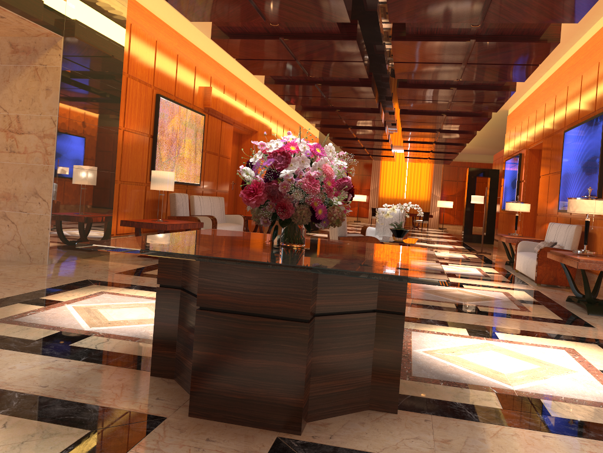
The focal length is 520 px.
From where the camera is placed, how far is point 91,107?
690cm

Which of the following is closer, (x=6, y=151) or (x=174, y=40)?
(x=6, y=151)

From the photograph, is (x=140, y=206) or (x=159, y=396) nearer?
(x=159, y=396)

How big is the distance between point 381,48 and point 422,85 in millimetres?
1262

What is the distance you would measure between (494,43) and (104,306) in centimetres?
580

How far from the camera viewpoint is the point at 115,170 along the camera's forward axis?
24.8ft

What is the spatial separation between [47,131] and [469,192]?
1419 centimetres

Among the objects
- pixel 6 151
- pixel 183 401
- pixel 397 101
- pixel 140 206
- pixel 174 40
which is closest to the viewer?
pixel 183 401

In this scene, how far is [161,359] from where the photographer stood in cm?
280

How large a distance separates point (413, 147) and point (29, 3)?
15595 mm

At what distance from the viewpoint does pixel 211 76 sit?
1093 cm

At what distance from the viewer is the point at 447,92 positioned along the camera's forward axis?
33.2 feet

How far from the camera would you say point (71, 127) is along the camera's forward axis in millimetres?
6531

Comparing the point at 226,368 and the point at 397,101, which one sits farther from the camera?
the point at 397,101

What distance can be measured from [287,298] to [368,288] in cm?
48

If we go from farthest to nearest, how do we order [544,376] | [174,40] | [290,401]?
[174,40]
[544,376]
[290,401]

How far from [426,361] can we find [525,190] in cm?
1031

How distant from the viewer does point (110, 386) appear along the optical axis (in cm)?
263

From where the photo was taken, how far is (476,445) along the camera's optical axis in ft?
7.45

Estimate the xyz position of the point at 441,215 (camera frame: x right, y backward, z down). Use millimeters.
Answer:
(7737, -28867, 552)

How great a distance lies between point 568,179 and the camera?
885 centimetres

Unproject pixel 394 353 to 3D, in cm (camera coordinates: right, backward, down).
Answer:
(46, -255, 72)

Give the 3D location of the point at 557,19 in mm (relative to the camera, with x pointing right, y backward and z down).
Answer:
(2929, -5960, -2126)
